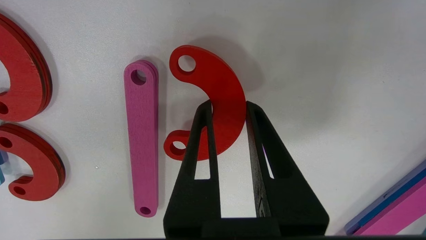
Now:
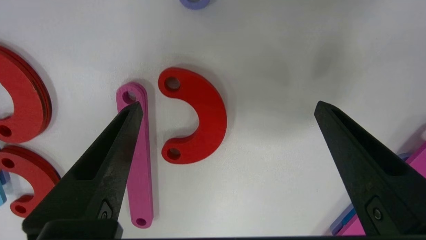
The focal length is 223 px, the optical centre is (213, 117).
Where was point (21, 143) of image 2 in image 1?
[19, 122]
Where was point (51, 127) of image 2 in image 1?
[51, 106]
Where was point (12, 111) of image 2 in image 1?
[8, 86]
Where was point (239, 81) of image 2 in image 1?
[263, 64]
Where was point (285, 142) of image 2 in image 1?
[308, 135]
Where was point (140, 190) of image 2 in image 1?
[146, 178]
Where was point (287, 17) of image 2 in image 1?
out of view
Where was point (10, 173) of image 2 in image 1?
[8, 153]
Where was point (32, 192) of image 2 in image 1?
[32, 173]
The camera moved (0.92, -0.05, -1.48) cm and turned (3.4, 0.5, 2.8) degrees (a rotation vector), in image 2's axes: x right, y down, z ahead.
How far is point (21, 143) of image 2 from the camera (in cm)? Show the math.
Same point in image 1: (19, 122)
Lens distortion: small
With the camera's turn undone = (19, 122) rotated by (-3.4, -0.5, -2.8) degrees = (15, 145)
Disparity in x = 15 - 21 = -6 px, too small to triangulate
Estimated depth ≈ 17.1 cm
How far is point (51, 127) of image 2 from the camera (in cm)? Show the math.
Same point in image 1: (51, 106)
Lens distortion: small
With the camera's turn undone = (51, 106) rotated by (-3.4, -0.5, -2.8) degrees = (48, 127)
Disparity in x = 48 - 51 = -3 px, too small to triangulate
Estimated depth ≈ 16.4 cm
